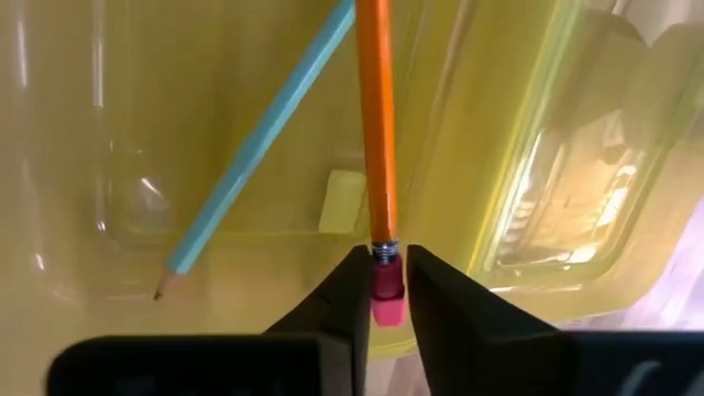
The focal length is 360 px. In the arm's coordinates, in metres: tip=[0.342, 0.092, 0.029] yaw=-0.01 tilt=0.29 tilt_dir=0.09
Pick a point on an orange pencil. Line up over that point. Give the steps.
Orange pencil: at (374, 121)
Going straight down, the gripper lands at: (361, 219)
Error right in the image ≈ -0.008 m (measured parallel to the ground, though from here the point appears right of the landing spot)
Error up in the image ≈ 0.043 m
Image right, in the arm's axes = (cos(yaw), sin(yaw)) = (cos(-0.01), sin(-0.01)) = (1.000, -0.010)
Image up, in the arm's axes = (-sin(yaw), cos(yaw)) = (0.010, 1.000)
Move = error right × image right + error up × image up = -0.008 × (1.000, -0.010) + 0.043 × (0.010, 1.000) = (-0.008, 0.043) m
Goal = tip + move = (0.342, 0.092) + (-0.008, 0.043) = (0.334, 0.135) m
Distance to move = √((-0.008)² + 0.043²) = 0.044 m
Lined up already (within 0.02 m)? 0.044 ≥ 0.02, so no
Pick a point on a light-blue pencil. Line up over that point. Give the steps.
Light-blue pencil: at (253, 154)
Going straight down, the gripper lands at: (361, 219)
Error right in the image ≈ -0.038 m
Error up in the image ≈ 0.031 m
Image right, in the arm's axes = (cos(yaw), sin(yaw)) = (cos(-0.01), sin(-0.01)) = (1.000, -0.010)
Image up, in the arm's axes = (-sin(yaw), cos(yaw)) = (0.010, 1.000)
Move = error right × image right + error up × image up = -0.038 × (1.000, -0.010) + 0.031 × (0.010, 1.000) = (-0.038, 0.031) m
Goal = tip + move = (0.342, 0.092) + (-0.038, 0.031) = (0.304, 0.123) m
Distance to move = √((-0.038)² + 0.031²) = 0.049 m
Lined up already (within 0.02 m)? 0.049 ≥ 0.02, so no
